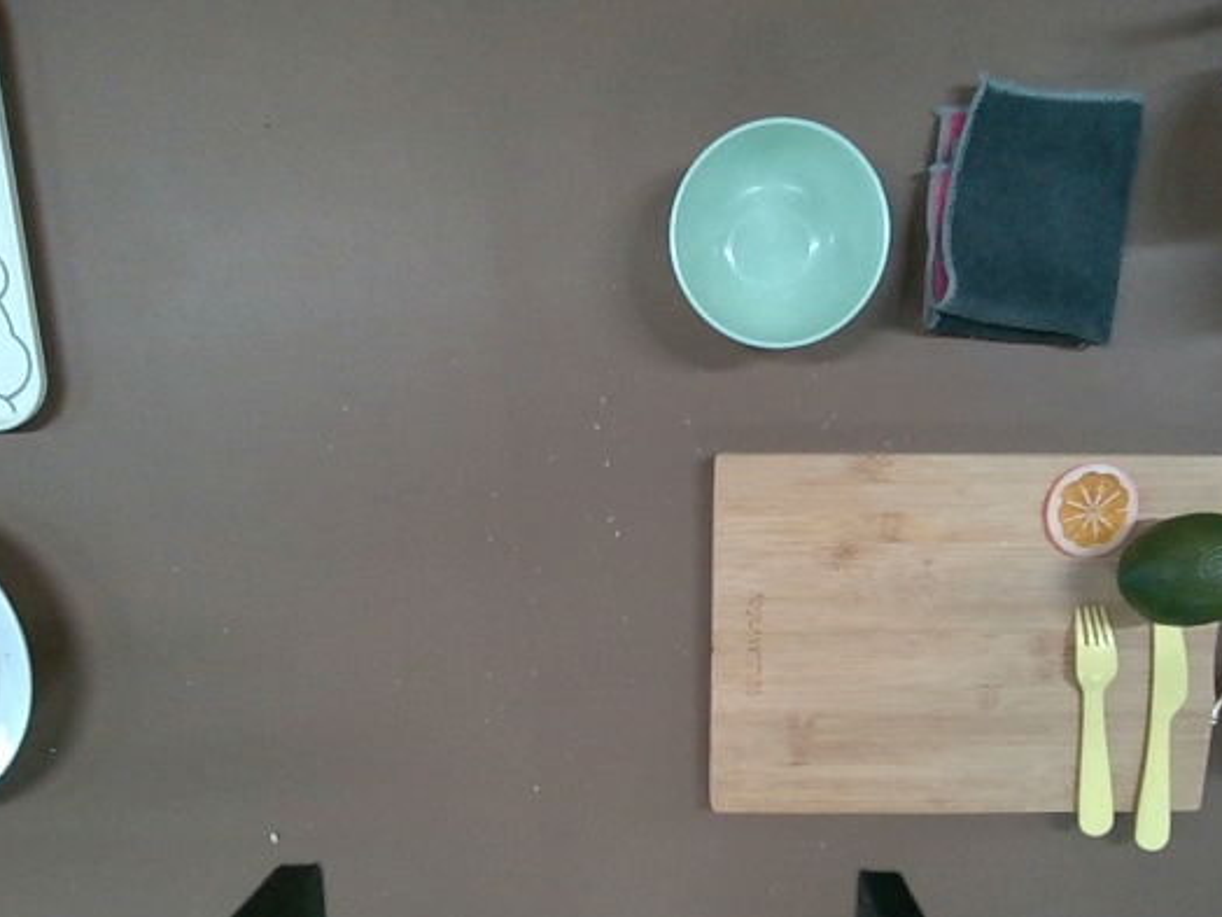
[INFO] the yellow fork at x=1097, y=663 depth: 0.57m
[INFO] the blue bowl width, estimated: 0.12m
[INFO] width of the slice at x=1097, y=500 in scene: 0.06m
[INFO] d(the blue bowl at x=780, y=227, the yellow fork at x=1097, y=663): 0.33m
